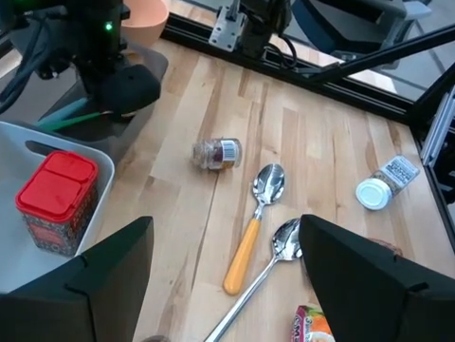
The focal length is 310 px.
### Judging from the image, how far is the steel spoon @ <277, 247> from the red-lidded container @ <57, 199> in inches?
9.7 in

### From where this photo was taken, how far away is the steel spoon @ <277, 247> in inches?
14.3 in

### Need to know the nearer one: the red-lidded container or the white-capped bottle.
The red-lidded container

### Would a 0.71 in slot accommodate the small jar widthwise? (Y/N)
N

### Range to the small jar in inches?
15.8 in

